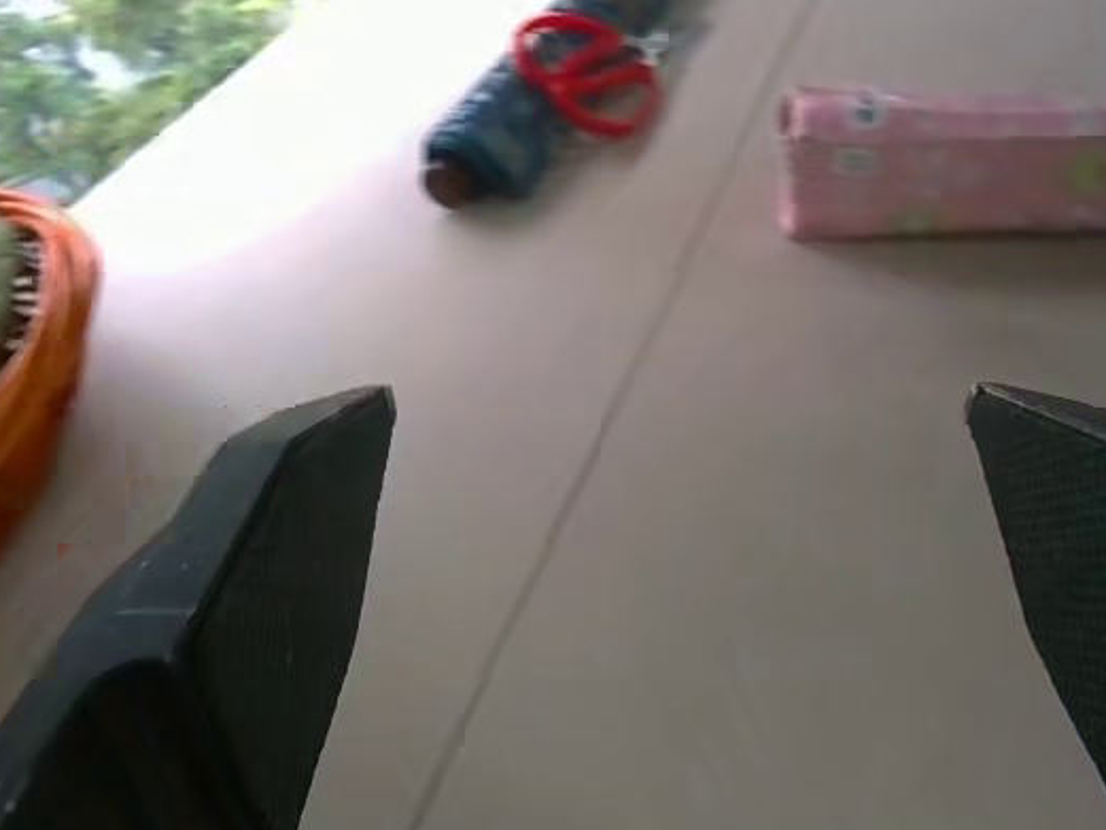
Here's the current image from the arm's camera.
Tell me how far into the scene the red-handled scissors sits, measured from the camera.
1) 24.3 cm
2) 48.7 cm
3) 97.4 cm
2)
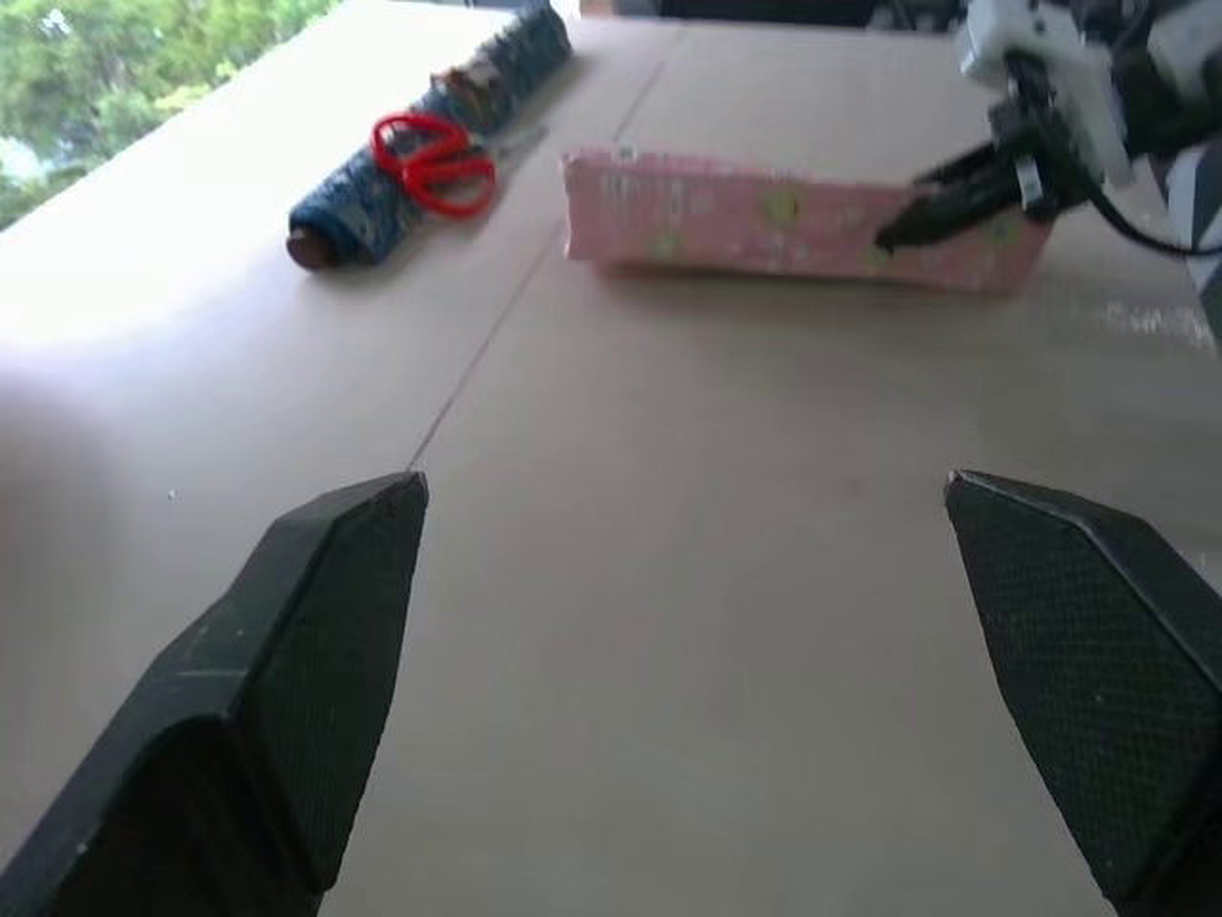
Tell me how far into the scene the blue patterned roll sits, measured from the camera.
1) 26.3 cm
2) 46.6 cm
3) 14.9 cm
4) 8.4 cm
2)
